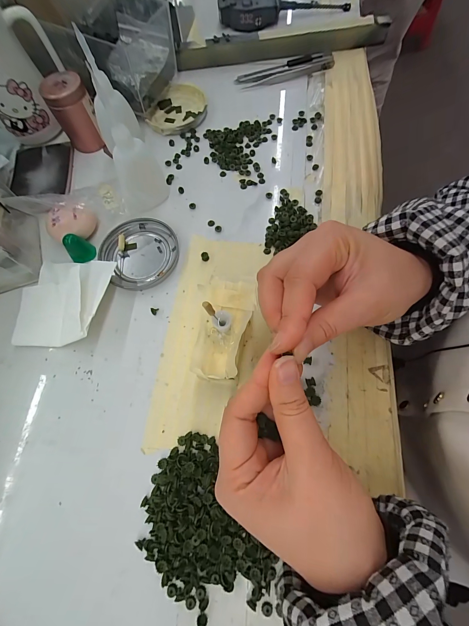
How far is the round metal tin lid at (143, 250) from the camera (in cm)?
28.7
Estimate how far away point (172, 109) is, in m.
0.35
